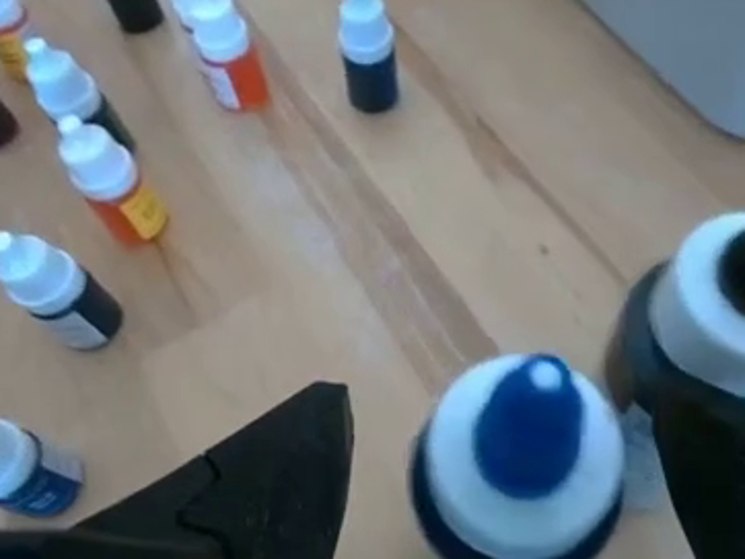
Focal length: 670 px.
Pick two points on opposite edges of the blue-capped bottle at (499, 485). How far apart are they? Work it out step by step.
True span ≈ 3.3 cm
Endpoints: (420, 523), (619, 429)
Apparent span = √((619 - 420)² + (523 - 429)²) = 220 px
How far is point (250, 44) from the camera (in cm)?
23.1
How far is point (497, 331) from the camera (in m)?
0.206
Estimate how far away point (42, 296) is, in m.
0.176
